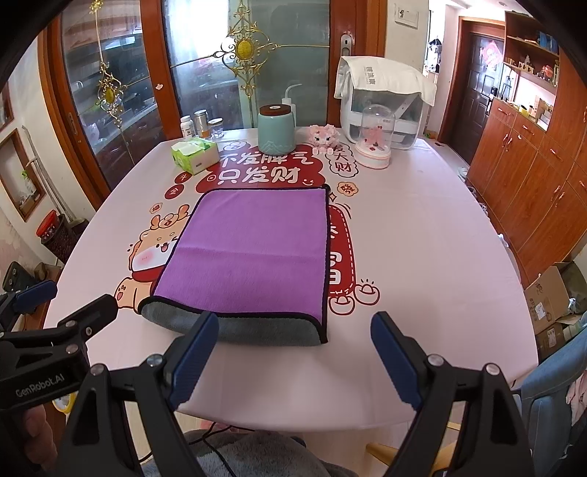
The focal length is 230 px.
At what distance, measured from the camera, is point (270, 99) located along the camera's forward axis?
0.720 metres

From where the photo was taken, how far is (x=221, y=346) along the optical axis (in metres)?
0.288

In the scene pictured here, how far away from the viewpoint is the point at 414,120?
559 mm

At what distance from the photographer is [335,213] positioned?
0.449 metres

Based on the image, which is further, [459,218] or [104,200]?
[104,200]

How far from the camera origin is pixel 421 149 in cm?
66.4

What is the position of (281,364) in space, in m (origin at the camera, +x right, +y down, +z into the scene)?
(-0.017, 0.150, 0.273)

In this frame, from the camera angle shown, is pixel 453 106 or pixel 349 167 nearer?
pixel 349 167

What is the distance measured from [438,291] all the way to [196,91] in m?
1.005

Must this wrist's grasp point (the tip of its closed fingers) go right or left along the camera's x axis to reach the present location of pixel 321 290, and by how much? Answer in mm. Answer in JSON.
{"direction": "right", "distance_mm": 41}

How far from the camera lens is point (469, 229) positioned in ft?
1.383

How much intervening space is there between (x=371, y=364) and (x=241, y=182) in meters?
0.481

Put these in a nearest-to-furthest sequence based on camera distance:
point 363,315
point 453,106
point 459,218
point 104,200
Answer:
point 363,315 < point 459,218 < point 104,200 < point 453,106

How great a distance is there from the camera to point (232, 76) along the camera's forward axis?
62.6cm

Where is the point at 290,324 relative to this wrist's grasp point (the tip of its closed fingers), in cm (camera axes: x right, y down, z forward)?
(-0.7, 5.6, 15.1)

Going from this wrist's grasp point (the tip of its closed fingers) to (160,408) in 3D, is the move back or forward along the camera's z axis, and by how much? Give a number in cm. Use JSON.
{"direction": "back", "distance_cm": 7.8}

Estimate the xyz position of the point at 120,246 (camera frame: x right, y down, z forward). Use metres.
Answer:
(-0.405, -0.015, 0.410)

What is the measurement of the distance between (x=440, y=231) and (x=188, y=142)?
0.724 m

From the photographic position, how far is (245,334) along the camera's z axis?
11.16 inches

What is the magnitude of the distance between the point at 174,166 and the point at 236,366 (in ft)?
2.082

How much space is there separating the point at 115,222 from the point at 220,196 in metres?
0.321

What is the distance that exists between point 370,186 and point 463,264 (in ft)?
0.935

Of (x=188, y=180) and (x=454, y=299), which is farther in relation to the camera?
(x=188, y=180)

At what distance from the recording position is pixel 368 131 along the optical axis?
51.6 centimetres

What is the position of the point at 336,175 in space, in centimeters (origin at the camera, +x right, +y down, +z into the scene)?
(10.7, -19.3, 53.7)

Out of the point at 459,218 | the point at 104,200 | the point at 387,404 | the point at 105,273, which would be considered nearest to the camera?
the point at 387,404

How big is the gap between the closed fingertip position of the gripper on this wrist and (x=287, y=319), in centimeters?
16.2
